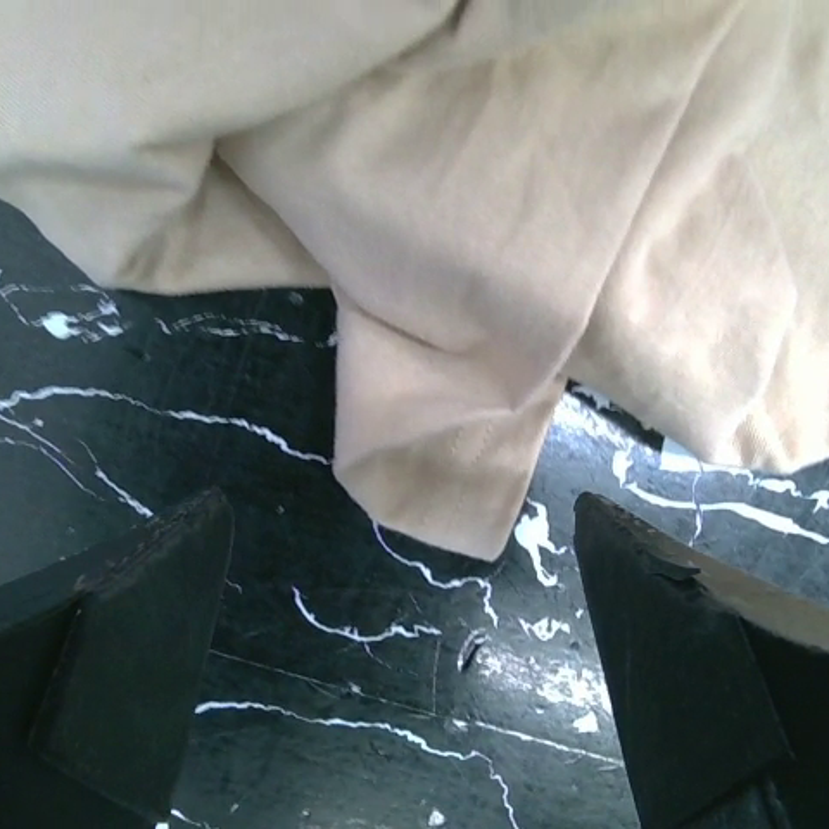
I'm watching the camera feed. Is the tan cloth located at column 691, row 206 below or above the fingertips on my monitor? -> above
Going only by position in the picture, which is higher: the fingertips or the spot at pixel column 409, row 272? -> the spot at pixel column 409, row 272
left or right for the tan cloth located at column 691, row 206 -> right
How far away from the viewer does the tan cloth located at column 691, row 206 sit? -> approximately 133 millimeters
